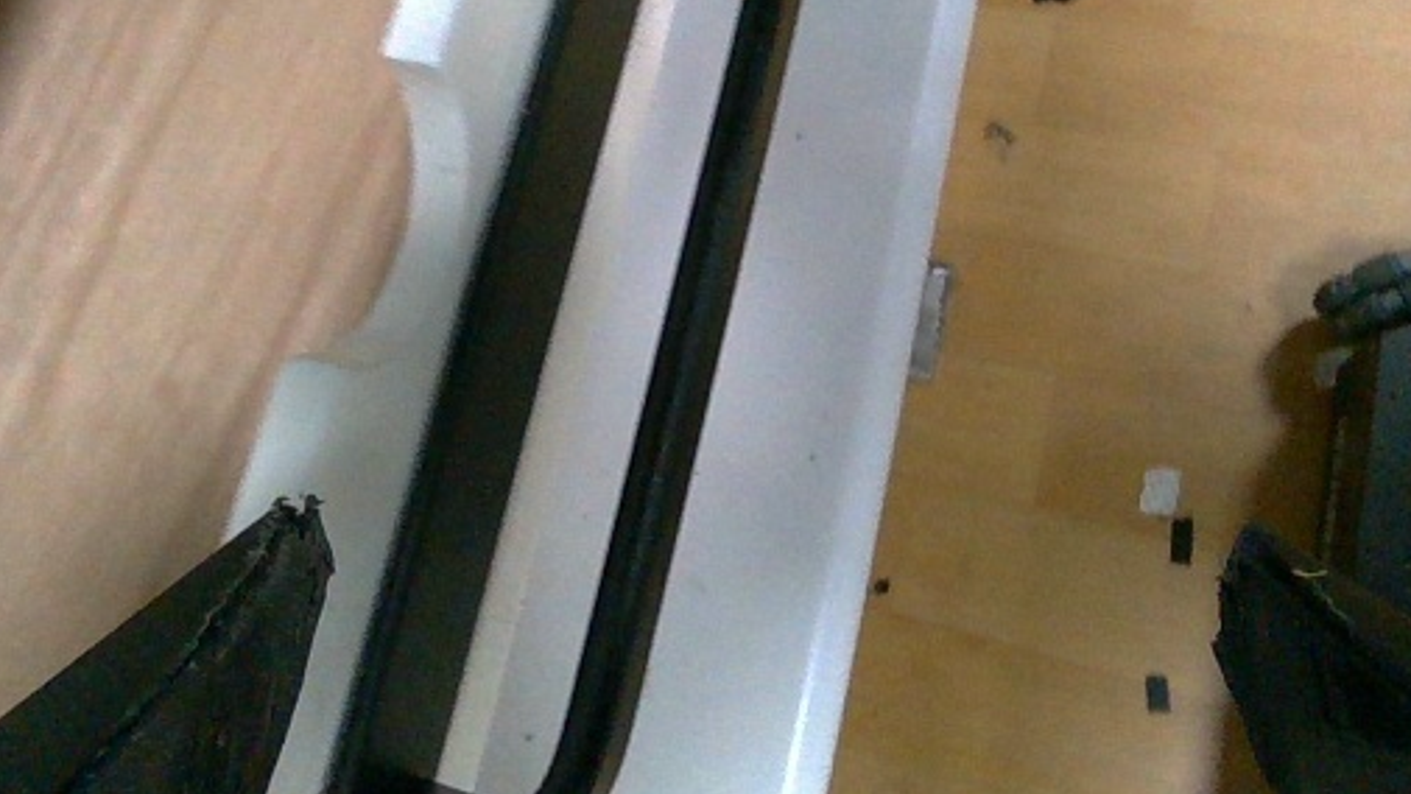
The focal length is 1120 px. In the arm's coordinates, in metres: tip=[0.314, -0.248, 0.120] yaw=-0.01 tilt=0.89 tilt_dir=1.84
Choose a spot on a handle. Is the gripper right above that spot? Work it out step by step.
Handle: pixel (683, 292)
Where the gripper would land: (989, 638)
Offset right in the image: about -0.019 m
Offset up in the image: about 0.036 m
Image right, in the arm's axes = (cos(yaw), sin(yaw)) = (cos(-0.01), sin(-0.01)) = (1.000, -0.010)
Image up, in the arm's axes = (-sin(yaw), cos(yaw)) = (0.010, 1.000)
Move = offset right * image right + offset up * image up = -0.019 * (1.000, -0.010) + 0.036 * (0.010, 1.000) = (-0.019, 0.036) m
Goal = tip + move = (0.314, -0.248) + (-0.019, 0.036) = (0.295, -0.212) m
Distance to move = sqrt((-0.019)^2 + 0.036^2) = 0.041 m
Lined up (within 0.02 m)? 0.041 >= 0.02, so no
